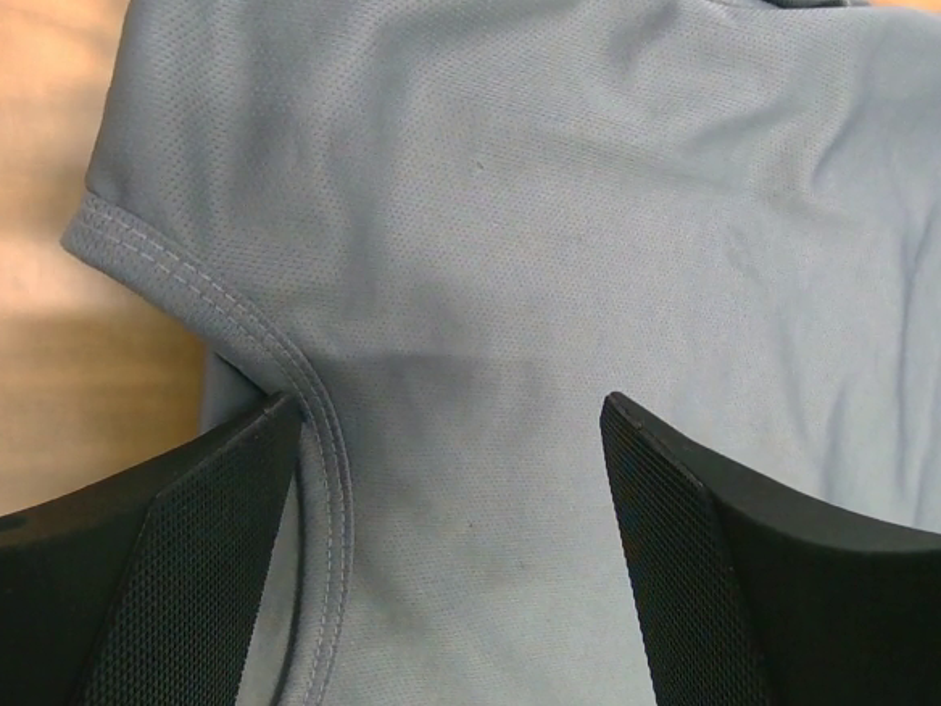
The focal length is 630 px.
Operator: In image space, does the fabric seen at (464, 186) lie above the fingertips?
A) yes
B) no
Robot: A
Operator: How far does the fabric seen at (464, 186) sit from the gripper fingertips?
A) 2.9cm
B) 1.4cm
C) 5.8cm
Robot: C
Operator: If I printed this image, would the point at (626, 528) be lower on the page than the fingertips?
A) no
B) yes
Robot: B
